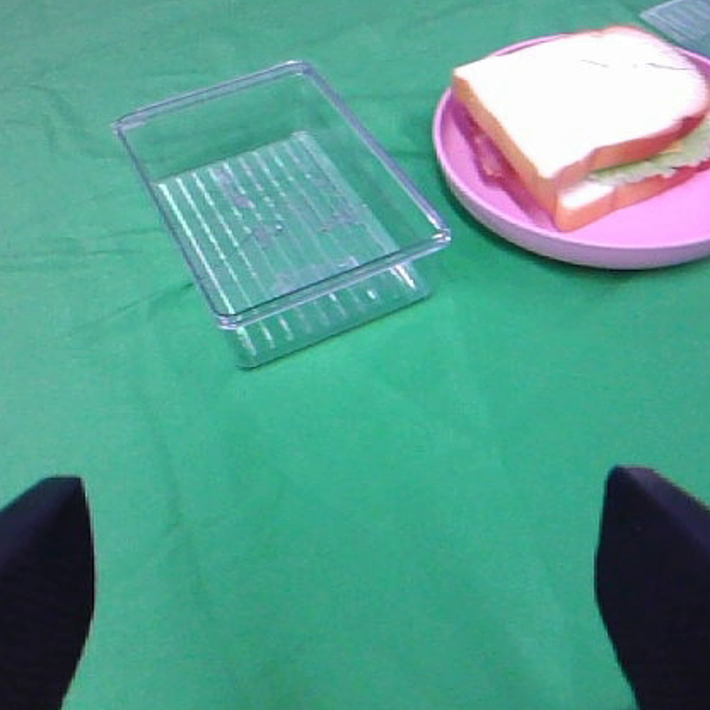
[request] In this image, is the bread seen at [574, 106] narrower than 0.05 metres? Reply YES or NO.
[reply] NO
